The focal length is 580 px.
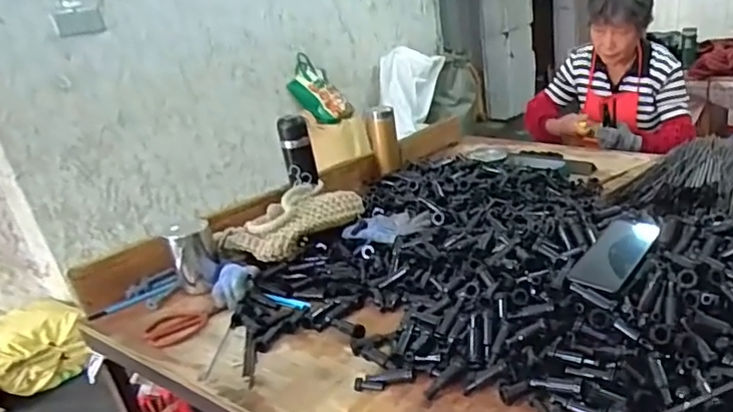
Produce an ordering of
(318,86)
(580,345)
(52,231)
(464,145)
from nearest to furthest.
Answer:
(580,345) → (464,145) → (52,231) → (318,86)

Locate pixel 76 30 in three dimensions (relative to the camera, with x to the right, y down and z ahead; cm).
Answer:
(-99.9, -61.3, 237.0)

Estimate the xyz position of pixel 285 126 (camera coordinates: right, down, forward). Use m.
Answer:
(-0.154, -0.157, 1.254)

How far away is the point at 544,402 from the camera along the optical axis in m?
0.647

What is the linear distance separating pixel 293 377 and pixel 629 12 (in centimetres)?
122.9

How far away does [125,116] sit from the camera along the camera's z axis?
2.454 m

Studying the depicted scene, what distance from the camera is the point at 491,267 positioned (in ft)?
2.789

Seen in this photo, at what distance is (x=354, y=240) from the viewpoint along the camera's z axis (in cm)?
109.7

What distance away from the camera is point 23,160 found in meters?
2.282

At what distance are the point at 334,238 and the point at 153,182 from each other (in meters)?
1.610

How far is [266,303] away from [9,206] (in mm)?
1972

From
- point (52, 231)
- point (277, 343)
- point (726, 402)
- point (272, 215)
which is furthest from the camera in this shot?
point (52, 231)

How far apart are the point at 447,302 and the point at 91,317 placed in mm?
615

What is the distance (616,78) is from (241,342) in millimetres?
1259

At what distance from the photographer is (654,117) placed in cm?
157.6

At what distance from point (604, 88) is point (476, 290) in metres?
1.096

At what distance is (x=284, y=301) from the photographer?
3.219 feet

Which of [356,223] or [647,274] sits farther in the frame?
[356,223]

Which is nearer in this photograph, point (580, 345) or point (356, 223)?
point (580, 345)

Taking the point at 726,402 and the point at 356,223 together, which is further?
the point at 356,223

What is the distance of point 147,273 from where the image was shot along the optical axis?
115.6 cm

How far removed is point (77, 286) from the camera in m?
1.064

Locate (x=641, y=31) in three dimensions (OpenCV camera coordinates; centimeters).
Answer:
(73.5, -46.9, 149.6)
